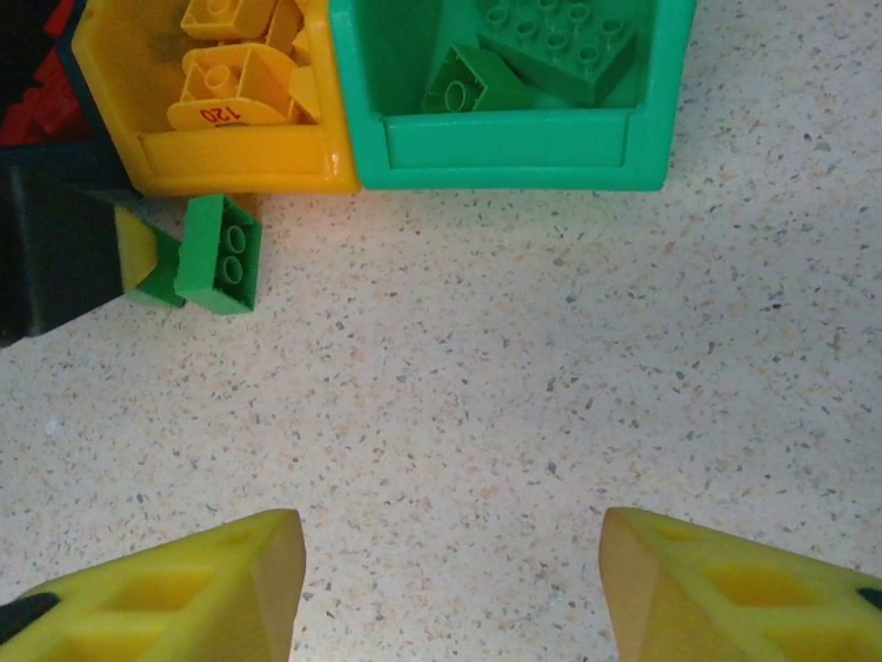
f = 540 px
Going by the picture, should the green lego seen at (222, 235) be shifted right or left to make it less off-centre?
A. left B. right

B

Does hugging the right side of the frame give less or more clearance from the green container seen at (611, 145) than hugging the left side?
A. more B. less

B

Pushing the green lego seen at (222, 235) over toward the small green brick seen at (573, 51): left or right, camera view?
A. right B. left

A

